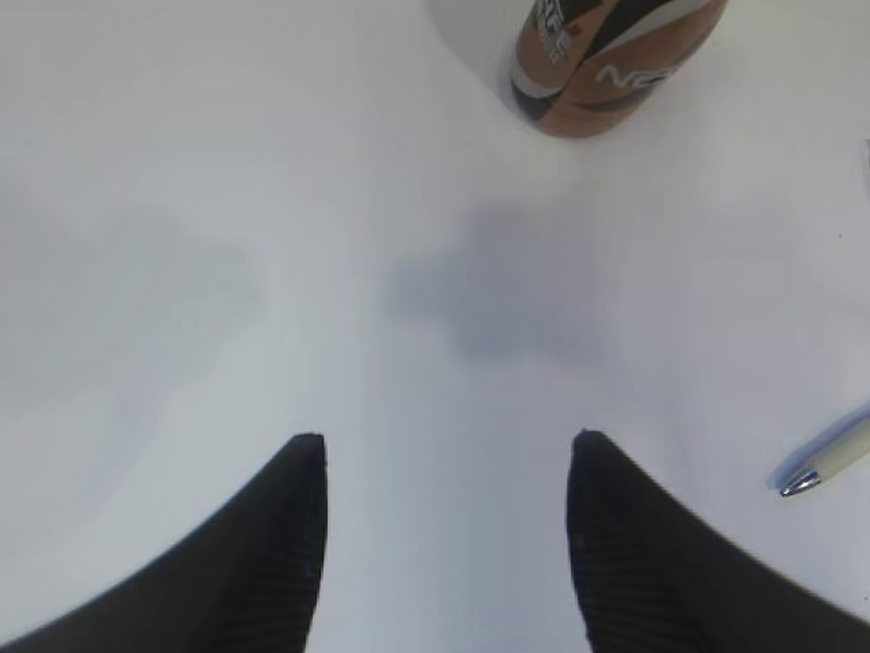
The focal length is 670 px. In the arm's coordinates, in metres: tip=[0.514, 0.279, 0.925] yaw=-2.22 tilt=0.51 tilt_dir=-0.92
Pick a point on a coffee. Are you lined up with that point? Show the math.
Coffee: at (612, 61)
Going straight down, the gripper lands at: (385, 429)
Gap right in the picture ~ 0.068 m
Gap up in the picture ~ 0.126 m
Picture right, in the arm's axes = (cos(yaw), sin(yaw)) = (cos(-2.22), sin(-2.22)) = (-0.605, -0.797)
Picture up, in the arm's axes = (-sin(yaw), cos(yaw)) = (0.797, -0.605)
Move = gap right * picture right + gap up * picture up = 0.068 * (-0.605, -0.797) + 0.126 * (0.797, -0.605) = (0.059, -0.130) m
New position = tip + move = (0.514, 0.279) + (0.059, -0.130) = (0.573, 0.149) m
Length of the move = sqrt(0.059**2 + (-0.130)**2) = 0.143 m
Lined up (within 0.02 m)? 0.143 >= 0.02, so no
